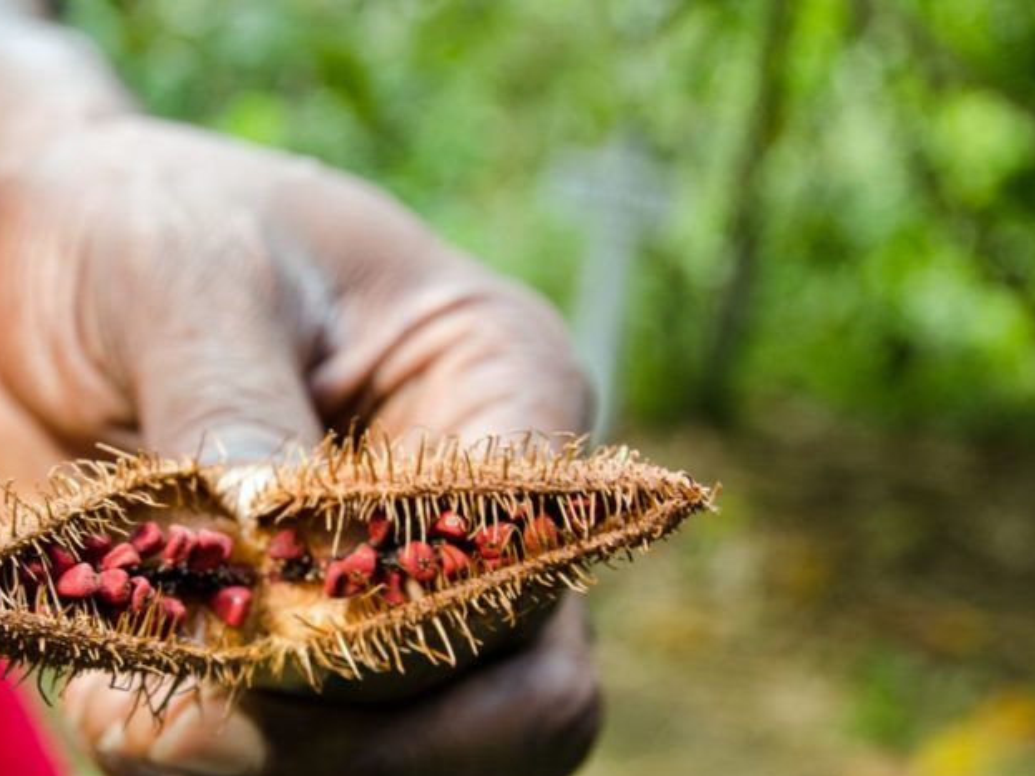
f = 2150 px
Please report the distance between the lens and the spiky pod husk. Answer in centimetres. Digits only. Answer: 24.4
Please report the distance between the lens and the cluster of red seeds at x=412, y=554. Answer in centimetres. Digits only. Answer: 23.3
Please report the distance between the lens and the spot at x=62, y=195. Answer in centimetres. Digits only. Answer: 28.0
Please report the distance between the lens and the spot at x=166, y=401. Answer in centimetres. Digits only. Answer: 24.9
